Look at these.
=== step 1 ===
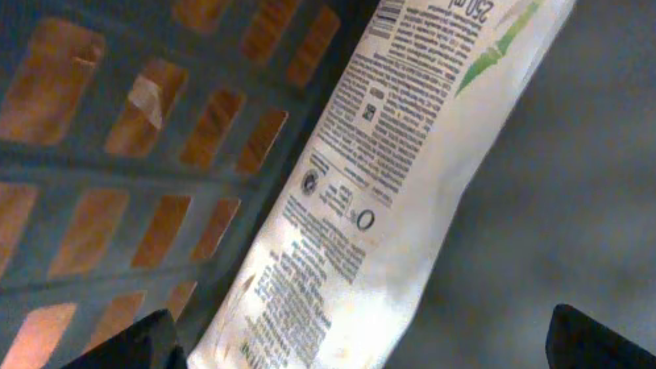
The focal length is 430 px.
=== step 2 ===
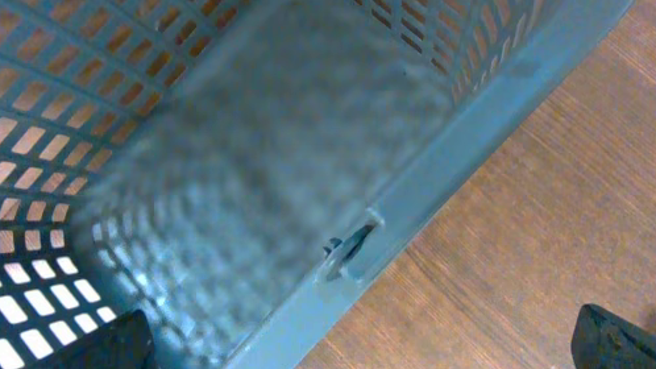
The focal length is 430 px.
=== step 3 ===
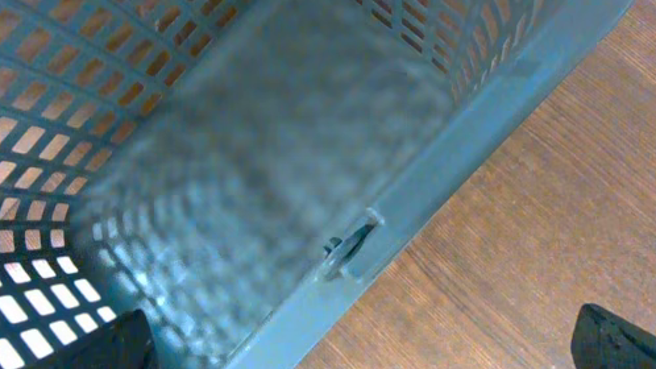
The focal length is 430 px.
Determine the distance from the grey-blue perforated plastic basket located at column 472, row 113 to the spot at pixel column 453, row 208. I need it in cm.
26.8

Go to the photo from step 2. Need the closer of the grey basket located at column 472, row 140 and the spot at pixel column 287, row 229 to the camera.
grey basket located at column 472, row 140

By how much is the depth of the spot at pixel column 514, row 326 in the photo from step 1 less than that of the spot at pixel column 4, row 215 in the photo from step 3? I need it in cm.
23.9

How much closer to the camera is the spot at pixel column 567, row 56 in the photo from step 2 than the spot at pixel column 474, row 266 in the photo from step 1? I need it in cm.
2.1

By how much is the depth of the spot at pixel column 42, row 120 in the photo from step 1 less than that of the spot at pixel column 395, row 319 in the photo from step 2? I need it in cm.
29.6

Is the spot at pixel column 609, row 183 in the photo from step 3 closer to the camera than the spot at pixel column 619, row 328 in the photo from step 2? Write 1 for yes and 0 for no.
0

